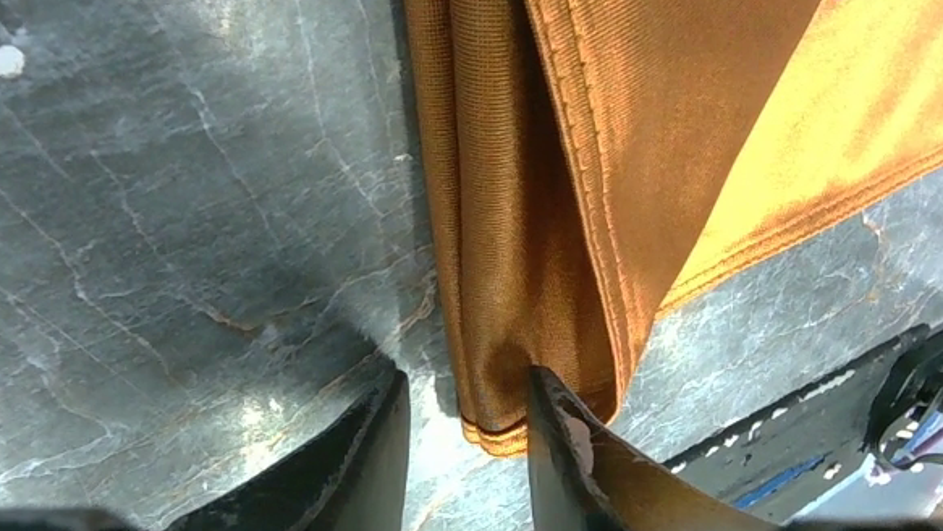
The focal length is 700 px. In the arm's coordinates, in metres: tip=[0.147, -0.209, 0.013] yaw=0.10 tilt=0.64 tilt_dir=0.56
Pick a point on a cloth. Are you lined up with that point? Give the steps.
Cloth: pixel (706, 67)
Going straight down, the gripper lands at: (455, 374)
Gap right in the picture ≈ 0.062 m
Gap up in the picture ≈ 0.056 m
Picture right, in the arm's axes = (cos(yaw), sin(yaw)) = (cos(0.10), sin(0.10)) = (0.995, 0.100)
Picture up, in the arm's axes = (-sin(yaw), cos(yaw)) = (-0.100, 0.995)
Move = gap right · picture right + gap up · picture up = 0.062 · (0.995, 0.100) + 0.056 · (-0.100, 0.995) = (0.056, 0.062) m
Target = tip + move = (0.147, -0.209) + (0.056, 0.062) = (0.203, -0.147) m
Distance to move = √(0.056² + 0.062²) = 0.084 m
Lined up (within 0.02 m)? 0.084 ≥ 0.02, so no
